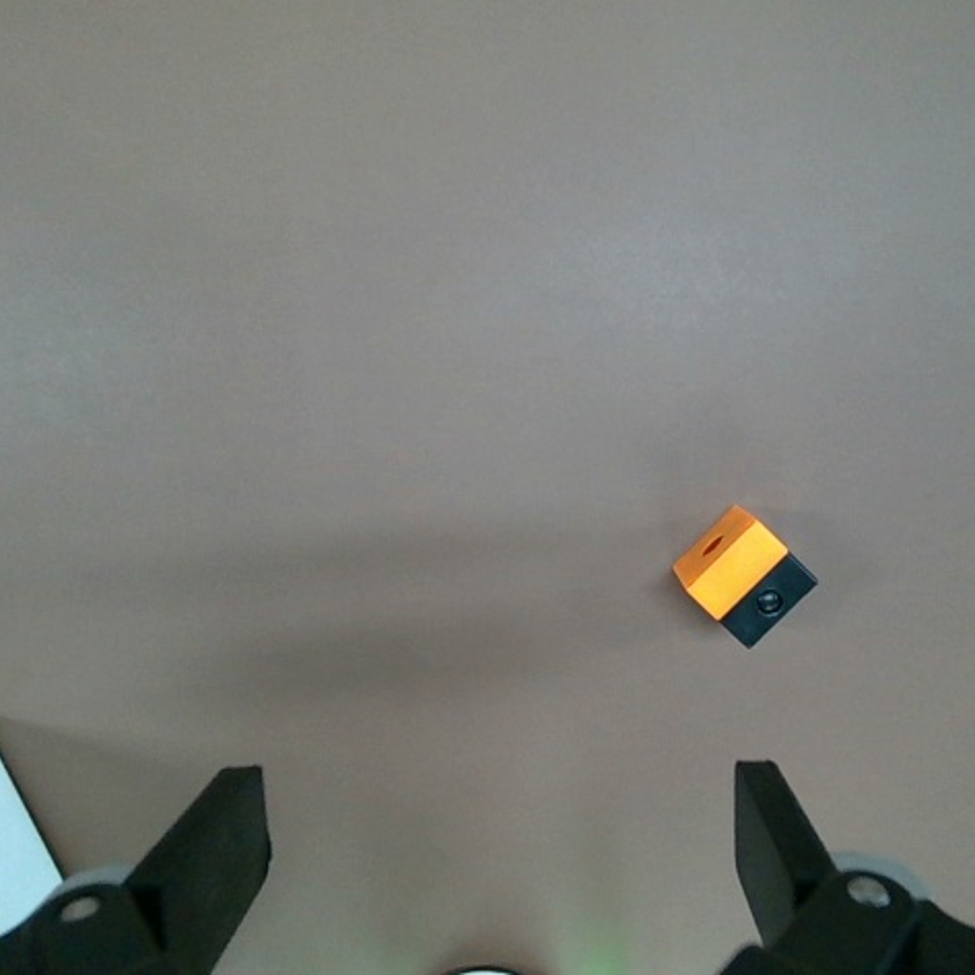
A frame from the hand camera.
Is the tiny orange-capped button positioned less than 30 centimetres from the arm's fingertips?
Options: Yes | No
No
